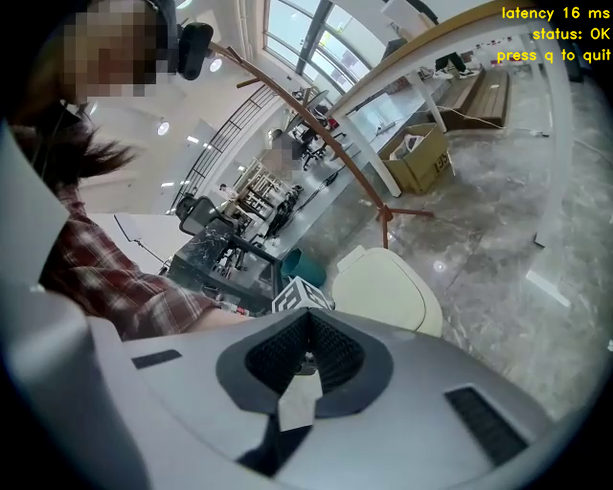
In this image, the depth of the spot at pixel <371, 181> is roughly 1040 mm.
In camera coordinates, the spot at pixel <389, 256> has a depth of 352 mm.
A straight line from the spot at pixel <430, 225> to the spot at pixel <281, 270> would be 998 mm long.
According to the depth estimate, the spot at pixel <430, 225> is 672 mm from the camera.
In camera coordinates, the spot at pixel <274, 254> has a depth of 1361 mm.
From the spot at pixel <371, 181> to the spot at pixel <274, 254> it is 1069 mm.
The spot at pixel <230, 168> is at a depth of 5444 mm.
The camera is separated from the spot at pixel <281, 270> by 1033 mm.
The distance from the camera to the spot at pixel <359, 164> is 1069 mm.
